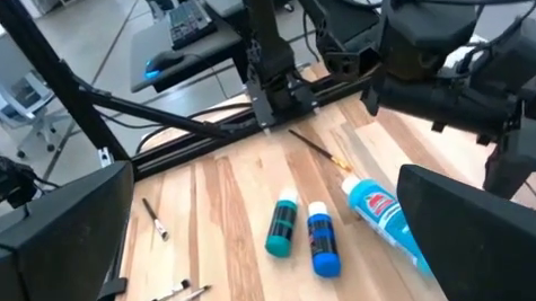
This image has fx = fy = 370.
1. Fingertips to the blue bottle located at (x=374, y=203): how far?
The gap is 39.6 cm.
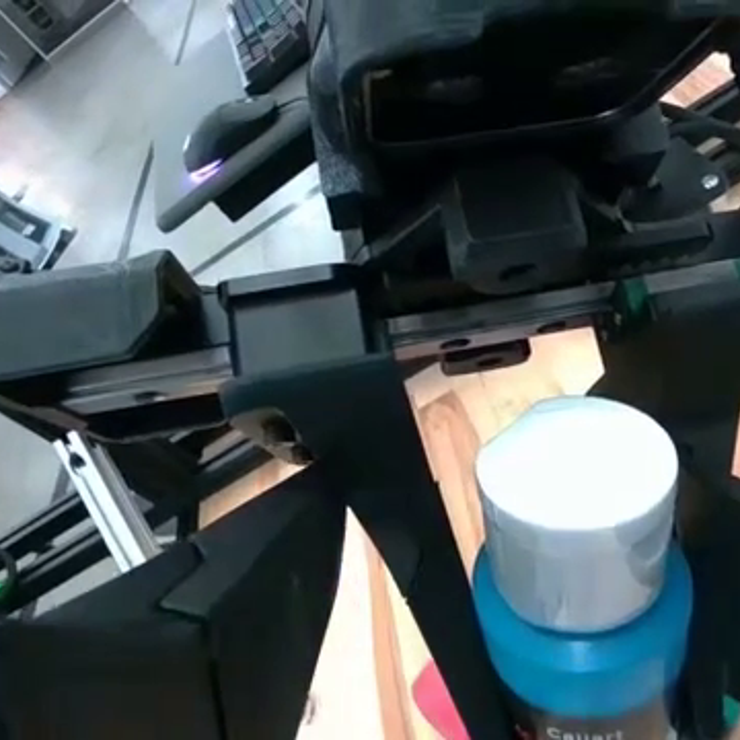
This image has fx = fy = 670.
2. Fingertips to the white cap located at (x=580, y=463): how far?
The gap is 2.3 cm.
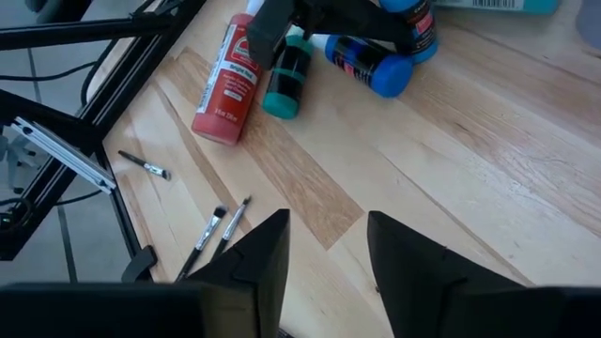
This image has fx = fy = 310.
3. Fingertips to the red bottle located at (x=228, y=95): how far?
The gap is 23.6 cm.
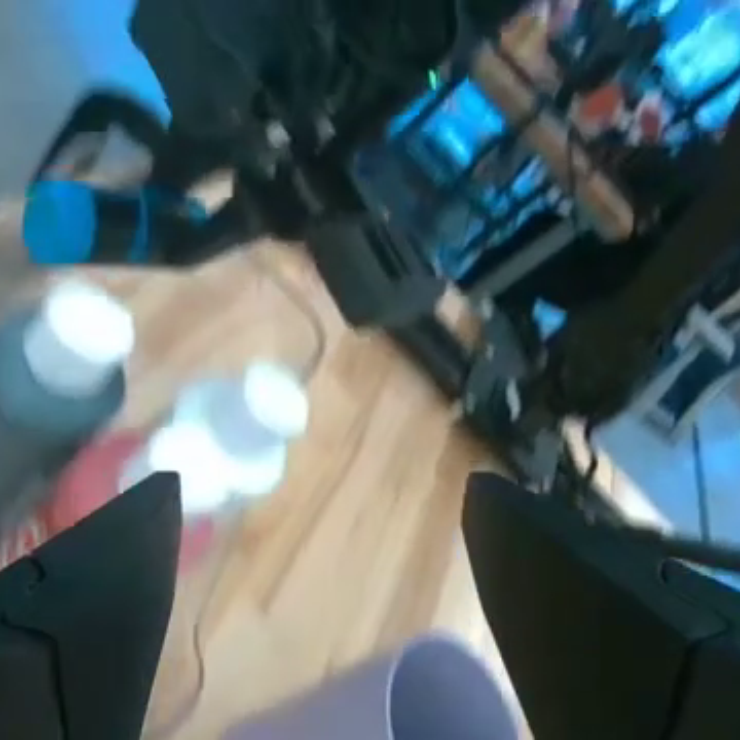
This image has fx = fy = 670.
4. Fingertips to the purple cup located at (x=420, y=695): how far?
The gap is 22.6 cm.
